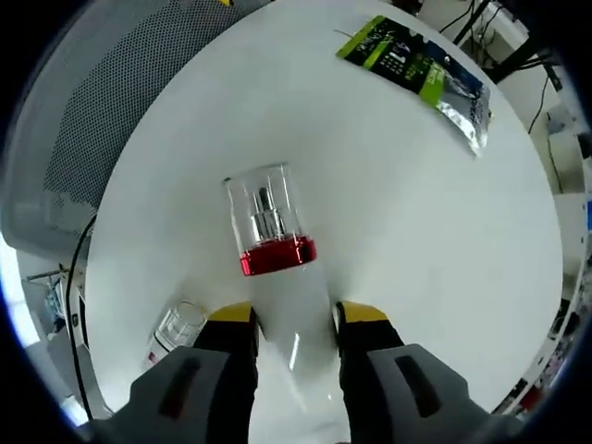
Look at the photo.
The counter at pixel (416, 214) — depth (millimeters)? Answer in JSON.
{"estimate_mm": 121}
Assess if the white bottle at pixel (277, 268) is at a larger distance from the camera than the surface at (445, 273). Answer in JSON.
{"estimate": false}
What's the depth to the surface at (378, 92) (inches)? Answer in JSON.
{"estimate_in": 4.8}
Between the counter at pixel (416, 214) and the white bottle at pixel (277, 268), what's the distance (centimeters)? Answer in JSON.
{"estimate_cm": 10.3}
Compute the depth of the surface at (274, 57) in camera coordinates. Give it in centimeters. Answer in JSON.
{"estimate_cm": 12.6}
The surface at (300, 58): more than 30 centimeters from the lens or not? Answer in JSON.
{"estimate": false}
